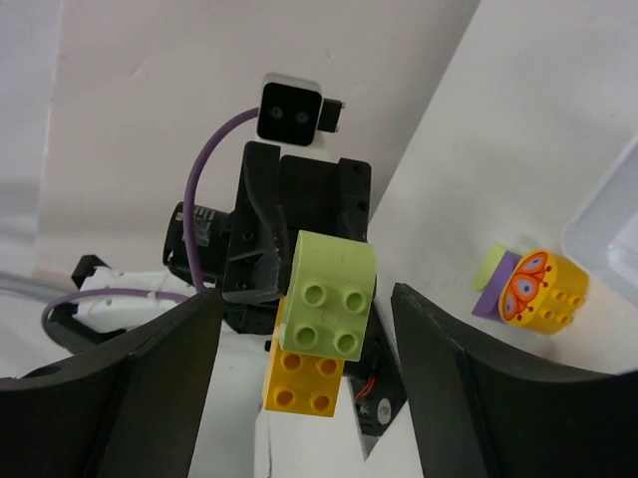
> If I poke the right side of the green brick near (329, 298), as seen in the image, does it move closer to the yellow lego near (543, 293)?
no
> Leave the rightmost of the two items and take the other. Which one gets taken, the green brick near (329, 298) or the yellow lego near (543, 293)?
the green brick
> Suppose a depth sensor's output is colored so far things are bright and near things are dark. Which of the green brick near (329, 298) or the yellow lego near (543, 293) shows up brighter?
the yellow lego
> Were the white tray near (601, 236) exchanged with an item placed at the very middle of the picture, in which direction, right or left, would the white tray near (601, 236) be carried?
left
